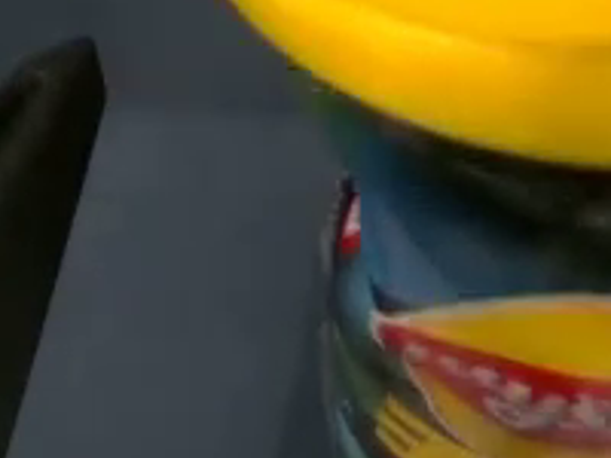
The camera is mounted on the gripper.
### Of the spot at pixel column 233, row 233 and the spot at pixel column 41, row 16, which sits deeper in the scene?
the spot at pixel column 41, row 16

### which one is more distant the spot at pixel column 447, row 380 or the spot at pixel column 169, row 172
the spot at pixel column 169, row 172

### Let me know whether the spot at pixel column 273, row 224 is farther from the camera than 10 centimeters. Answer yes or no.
yes

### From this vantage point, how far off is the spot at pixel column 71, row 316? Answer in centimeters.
about 28.1 centimeters

